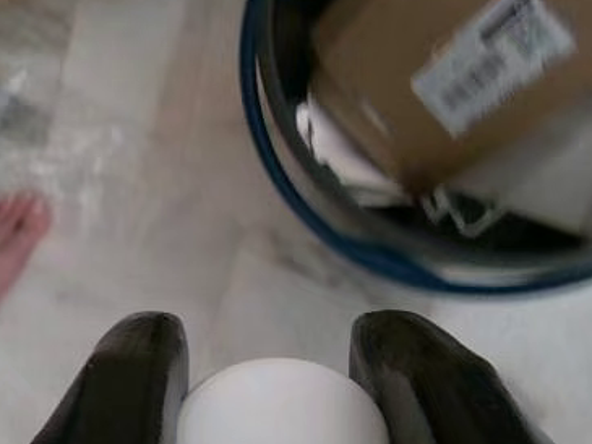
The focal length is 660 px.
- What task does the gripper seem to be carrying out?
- It seems to be carrying a round white object near a bin, perhaps to throw it away.
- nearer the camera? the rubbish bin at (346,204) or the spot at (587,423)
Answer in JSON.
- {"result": "rubbish bin at (346,204)"}
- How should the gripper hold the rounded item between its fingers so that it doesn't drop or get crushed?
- With a gentle, steady grip on both sides.
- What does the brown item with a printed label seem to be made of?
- It seems to be made of cardboard.
